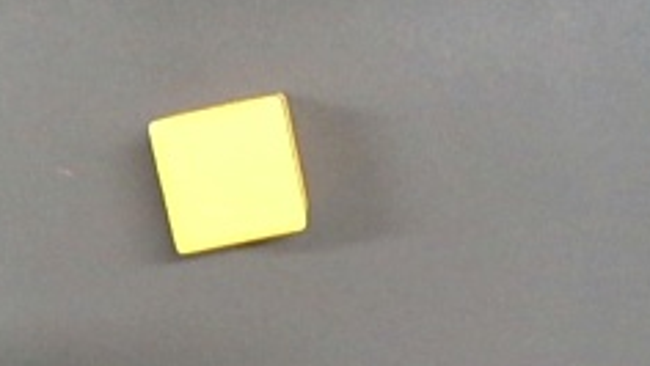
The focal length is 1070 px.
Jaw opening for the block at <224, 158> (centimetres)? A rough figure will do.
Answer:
5 centimetres
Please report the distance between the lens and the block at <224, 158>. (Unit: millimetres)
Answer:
386 millimetres
